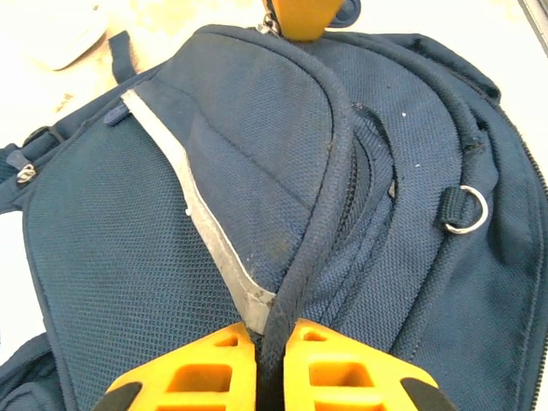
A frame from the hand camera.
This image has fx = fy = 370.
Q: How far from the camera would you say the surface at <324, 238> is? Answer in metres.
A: Its depth is about 0.087 metres.
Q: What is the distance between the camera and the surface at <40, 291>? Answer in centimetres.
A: 17.0 centimetres.
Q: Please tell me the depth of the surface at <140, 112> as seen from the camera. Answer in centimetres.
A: Roughly 18.0 centimetres.
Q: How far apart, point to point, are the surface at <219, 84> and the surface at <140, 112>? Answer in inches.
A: It's about 2.3 inches.
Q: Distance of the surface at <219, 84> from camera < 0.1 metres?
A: no
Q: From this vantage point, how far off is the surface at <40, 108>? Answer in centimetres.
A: Roughly 38.3 centimetres.
